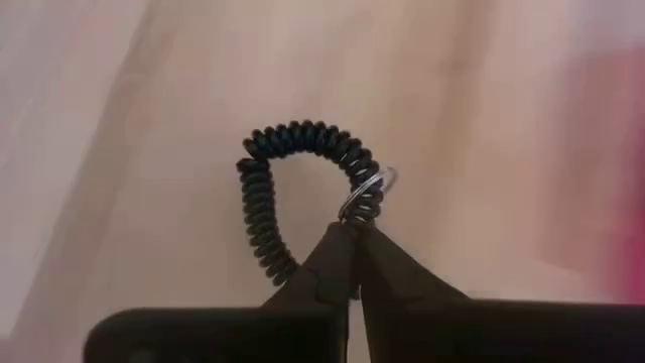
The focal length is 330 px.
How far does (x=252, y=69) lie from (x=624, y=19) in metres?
0.204

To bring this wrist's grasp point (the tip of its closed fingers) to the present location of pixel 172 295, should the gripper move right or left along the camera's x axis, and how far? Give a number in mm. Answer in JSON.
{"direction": "left", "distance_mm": 62}

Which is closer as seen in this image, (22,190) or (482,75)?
(22,190)

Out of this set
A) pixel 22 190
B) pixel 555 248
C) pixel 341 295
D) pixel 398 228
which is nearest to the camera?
pixel 341 295

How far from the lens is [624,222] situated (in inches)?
6.75

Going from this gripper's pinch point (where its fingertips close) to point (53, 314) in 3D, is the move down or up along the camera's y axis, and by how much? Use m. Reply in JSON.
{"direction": "down", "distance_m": 0.024}

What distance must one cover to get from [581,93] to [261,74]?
0.163 metres

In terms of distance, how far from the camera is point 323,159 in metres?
0.129

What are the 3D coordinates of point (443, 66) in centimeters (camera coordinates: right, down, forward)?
(5.6, -5.3, 14.6)

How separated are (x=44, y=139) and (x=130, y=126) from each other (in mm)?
26

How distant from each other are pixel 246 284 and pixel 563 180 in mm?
159

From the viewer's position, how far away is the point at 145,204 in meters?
0.113

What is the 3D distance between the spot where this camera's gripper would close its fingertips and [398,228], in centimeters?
3.6

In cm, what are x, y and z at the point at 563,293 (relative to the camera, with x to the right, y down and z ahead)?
(12.0, 5.4, 15.9)

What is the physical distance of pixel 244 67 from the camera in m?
0.123

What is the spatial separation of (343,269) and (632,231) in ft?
0.620

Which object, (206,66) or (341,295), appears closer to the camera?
(341,295)

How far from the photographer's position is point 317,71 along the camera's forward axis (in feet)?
0.429

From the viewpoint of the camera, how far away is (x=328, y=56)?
0.434 ft

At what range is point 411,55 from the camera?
5.59 inches

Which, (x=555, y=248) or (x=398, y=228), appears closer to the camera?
(x=398, y=228)

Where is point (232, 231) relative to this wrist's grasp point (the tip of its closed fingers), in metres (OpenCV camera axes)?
(-0.043, -0.001, 0.011)

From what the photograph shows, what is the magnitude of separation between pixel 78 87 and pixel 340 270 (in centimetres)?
10.7

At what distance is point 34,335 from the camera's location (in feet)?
0.340

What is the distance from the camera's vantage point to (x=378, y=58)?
138 mm

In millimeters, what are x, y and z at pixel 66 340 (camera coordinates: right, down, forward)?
(-83, 51, 106)

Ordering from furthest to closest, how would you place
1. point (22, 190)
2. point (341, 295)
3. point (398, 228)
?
point (398, 228), point (22, 190), point (341, 295)
